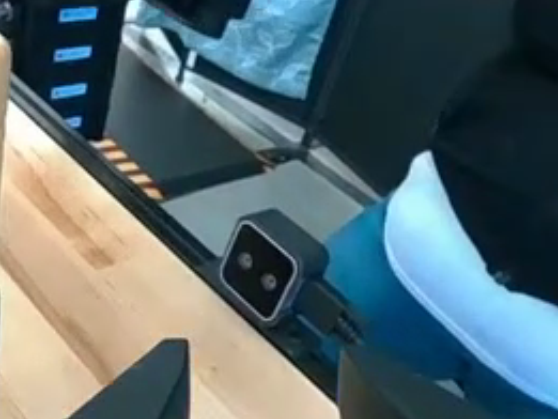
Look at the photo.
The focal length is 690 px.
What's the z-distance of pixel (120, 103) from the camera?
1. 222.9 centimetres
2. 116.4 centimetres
1
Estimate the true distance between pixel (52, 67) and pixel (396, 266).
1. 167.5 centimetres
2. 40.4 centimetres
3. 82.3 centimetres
2
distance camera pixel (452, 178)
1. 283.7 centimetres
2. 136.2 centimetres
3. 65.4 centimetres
3
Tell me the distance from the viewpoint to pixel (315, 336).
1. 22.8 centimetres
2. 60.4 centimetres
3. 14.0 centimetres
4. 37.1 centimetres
4
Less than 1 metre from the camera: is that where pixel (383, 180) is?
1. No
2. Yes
1
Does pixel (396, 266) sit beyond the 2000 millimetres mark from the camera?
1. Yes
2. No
2
